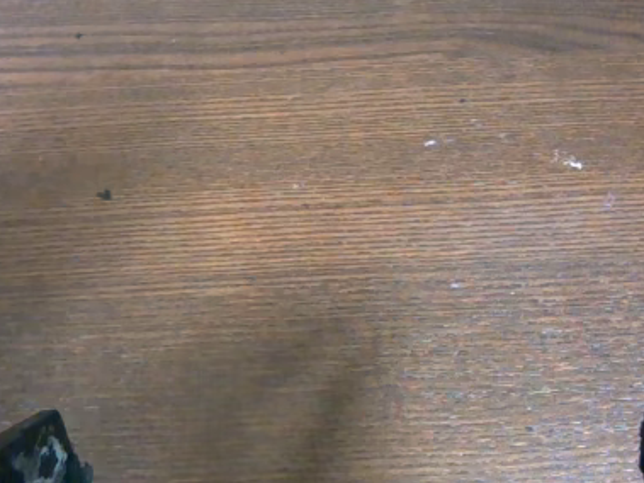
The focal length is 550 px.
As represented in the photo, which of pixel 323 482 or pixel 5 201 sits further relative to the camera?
pixel 5 201

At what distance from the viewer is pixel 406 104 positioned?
22.9 centimetres

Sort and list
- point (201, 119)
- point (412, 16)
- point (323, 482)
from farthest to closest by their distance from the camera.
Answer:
point (412, 16) → point (201, 119) → point (323, 482)

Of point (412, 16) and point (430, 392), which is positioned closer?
point (430, 392)

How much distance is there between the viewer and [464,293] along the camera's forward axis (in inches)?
7.54

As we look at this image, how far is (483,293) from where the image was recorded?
19.1 cm

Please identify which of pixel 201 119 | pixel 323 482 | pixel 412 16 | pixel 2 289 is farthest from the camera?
pixel 412 16

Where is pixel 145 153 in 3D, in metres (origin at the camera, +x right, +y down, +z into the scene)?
(-0.070, -0.035, 0.220)

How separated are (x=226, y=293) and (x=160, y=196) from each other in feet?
0.160

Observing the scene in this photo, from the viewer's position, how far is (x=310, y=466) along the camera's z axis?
16.8cm

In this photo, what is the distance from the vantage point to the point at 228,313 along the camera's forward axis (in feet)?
0.624

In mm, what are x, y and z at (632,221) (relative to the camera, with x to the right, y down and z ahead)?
(116, -7, 203)

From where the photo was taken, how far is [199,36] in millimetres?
249

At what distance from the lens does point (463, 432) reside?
6.75 inches

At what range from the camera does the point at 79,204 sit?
21.1 centimetres

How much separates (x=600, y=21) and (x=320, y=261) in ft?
0.576

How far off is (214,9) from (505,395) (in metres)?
0.207

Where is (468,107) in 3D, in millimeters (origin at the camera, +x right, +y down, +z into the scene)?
(61, -55, 227)

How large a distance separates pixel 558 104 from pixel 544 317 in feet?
0.312

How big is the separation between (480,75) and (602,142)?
2.25 inches

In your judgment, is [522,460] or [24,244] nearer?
[522,460]

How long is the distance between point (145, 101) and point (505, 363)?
0.574 ft

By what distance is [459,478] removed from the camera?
0.543 feet
